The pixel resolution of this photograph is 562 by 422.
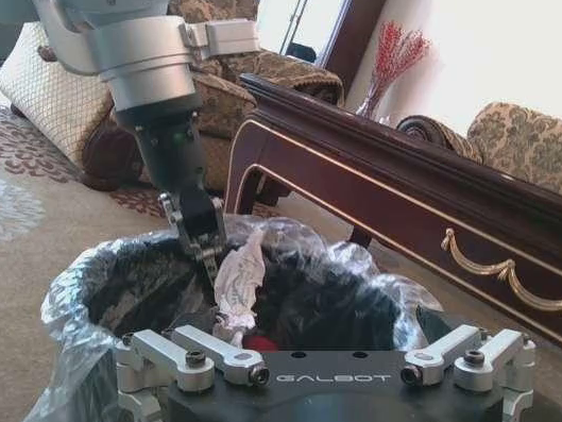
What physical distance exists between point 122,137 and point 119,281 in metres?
1.14

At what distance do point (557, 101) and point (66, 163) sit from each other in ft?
8.74

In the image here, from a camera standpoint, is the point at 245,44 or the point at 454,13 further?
the point at 454,13

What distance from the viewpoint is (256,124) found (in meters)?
1.06

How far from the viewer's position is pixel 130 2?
0.930 feet

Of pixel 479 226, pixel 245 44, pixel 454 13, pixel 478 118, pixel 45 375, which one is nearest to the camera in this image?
pixel 245 44

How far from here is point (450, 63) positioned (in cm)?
288.7

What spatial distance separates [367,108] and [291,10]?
3.450ft

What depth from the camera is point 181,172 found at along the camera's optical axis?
1.070ft

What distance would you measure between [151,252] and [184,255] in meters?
0.03

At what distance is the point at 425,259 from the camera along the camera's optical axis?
76.4 centimetres

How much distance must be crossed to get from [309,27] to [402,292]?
3.35 m

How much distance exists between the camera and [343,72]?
3268 mm

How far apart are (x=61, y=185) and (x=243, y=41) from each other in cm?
116.1

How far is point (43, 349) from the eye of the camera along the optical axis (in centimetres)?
65.7

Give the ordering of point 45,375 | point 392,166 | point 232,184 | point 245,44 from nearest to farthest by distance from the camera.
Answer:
point 245,44 → point 45,375 → point 392,166 → point 232,184

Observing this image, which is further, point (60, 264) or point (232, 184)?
point (232, 184)

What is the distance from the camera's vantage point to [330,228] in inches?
78.29

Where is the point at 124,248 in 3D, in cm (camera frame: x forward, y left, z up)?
(30.3, 11.2, -2.7)

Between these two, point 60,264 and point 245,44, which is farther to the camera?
point 60,264

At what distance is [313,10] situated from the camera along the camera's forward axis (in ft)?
10.73

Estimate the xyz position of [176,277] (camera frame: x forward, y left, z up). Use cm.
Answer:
(34.6, 8.6, -5.5)

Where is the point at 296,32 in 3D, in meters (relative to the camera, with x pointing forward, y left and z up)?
(3.365, -0.131, 1.438)
